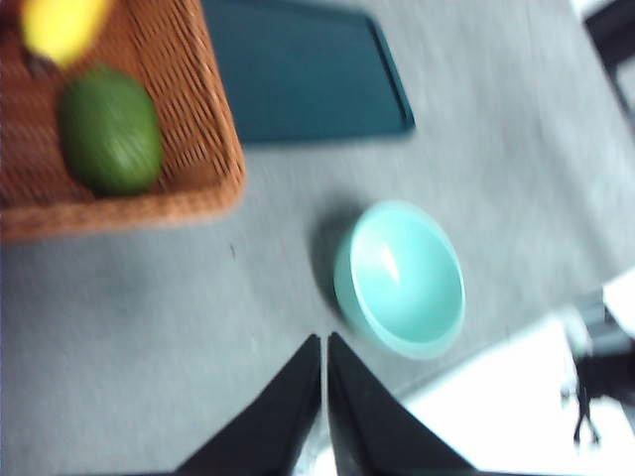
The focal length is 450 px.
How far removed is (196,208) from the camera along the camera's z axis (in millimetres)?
265

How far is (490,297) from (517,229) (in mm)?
119

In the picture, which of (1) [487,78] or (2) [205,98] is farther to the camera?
(1) [487,78]

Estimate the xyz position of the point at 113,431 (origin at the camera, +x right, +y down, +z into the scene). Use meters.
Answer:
(-0.122, 0.112, 0.263)

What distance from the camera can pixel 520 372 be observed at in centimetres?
48.3

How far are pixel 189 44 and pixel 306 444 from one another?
292mm

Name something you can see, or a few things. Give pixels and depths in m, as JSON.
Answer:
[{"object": "wicker basket", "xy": [193, 110], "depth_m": 0.306}, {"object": "avocado", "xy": [109, 129], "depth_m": 0.261}, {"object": "banana", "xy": [62, 26], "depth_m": 0.272}]

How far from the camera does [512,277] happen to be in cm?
52.8

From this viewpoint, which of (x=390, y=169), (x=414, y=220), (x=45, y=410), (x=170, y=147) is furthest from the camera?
(x=390, y=169)

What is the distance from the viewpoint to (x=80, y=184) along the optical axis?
28.5 centimetres

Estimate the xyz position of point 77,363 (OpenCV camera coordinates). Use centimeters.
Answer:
(-14.3, 7.3, 26.3)

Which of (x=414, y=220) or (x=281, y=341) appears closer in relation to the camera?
(x=281, y=341)

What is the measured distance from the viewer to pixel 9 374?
0.800 feet

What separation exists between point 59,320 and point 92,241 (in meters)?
0.05

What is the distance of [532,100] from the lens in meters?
0.70

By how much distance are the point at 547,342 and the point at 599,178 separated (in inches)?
14.78

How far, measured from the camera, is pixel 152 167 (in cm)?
27.6

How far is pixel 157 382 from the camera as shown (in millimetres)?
283
